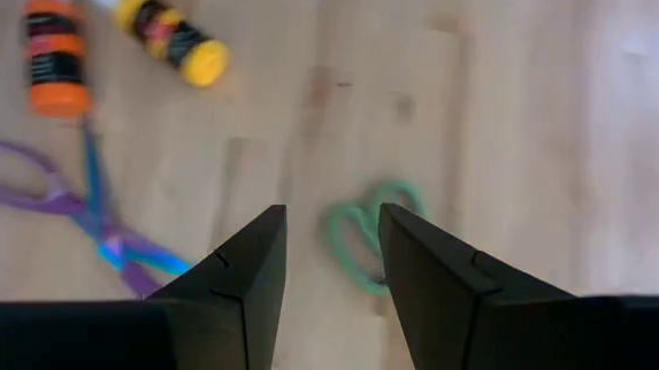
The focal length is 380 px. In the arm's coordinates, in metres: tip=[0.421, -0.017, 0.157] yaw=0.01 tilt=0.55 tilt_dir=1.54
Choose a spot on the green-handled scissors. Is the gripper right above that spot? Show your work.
Green-handled scissors: at (396, 190)
Where the gripper would land: (316, 229)
Offset right in the image ≈ 0.057 m
Offset up in the image ≈ 0.028 m
Image right, in the arm's axes = (cos(yaw), sin(yaw)) = (cos(0.01), sin(0.01)) = (1.000, 0.010)
Image up, in the arm's axes = (-sin(yaw), cos(yaw)) = (-0.010, 1.000)
Move = offset right × image right + offset up × image up = 0.057 × (1.000, 0.010) + 0.028 × (-0.010, 1.000) = (0.057, 0.029) m
Target = tip + move = (0.421, -0.017) + (0.057, 0.029) = (0.478, 0.012) m
Length of the move = √(0.057² + 0.029²) = 0.064 m
Lined up (within 0.02 m)? 0.064 ≥ 0.02, so no
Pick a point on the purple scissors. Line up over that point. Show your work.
Purple scissors: at (128, 249)
Where the gripper would land: (316, 229)
Offset right in the image ≈ -0.129 m
Offset up in the image ≈ -0.015 m
Image right, in the arm's axes = (cos(yaw), sin(yaw)) = (cos(0.01), sin(0.01)) = (1.000, 0.010)
Image up, in the arm's axes = (-sin(yaw), cos(yaw)) = (-0.010, 1.000)
Move = offset right × image right + offset up × image up = -0.129 × (1.000, 0.010) + (-0.015) × (-0.010, 1.000) = (-0.129, -0.016) m
Target = tip + move = (0.421, -0.017) + (-0.129, -0.016) = (0.292, -0.033) m
Length of the move = √((-0.129)² + (-0.016)²) = 0.130 m
Already lined up (within 0.02 m)? 0.130 ≥ 0.02, so no
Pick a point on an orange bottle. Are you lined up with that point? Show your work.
Orange bottle: at (56, 47)
Where the gripper would land: (316, 229)
Offset right in the image ≈ -0.174 m
Offset up in the image ≈ 0.116 m
Image right, in the arm's axes = (cos(yaw), sin(yaw)) = (cos(0.01), sin(0.01)) = (1.000, 0.010)
Image up, in the arm's axes = (-sin(yaw), cos(yaw)) = (-0.010, 1.000)
Move = offset right × image right + offset up × image up = -0.174 × (1.000, 0.010) + 0.116 × (-0.010, 1.000) = (-0.175, 0.114) m
Target = tip + move = (0.421, -0.017) + (-0.175, 0.114) = (0.246, 0.097) m
Length of the move = √((-0.175)² + 0.114²) = 0.209 m
Lined up (within 0.02 m)? 0.209 ≥ 0.02, so no
